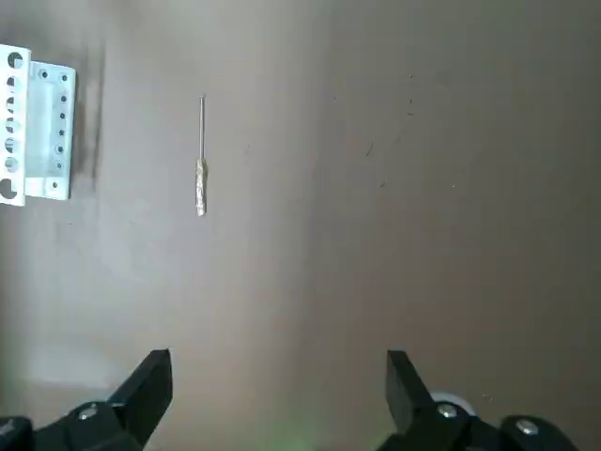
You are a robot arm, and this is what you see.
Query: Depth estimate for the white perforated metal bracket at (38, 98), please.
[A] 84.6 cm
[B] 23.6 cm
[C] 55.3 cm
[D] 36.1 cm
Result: C
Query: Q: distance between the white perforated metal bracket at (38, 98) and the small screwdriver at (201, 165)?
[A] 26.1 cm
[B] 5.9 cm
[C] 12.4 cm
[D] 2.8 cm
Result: A
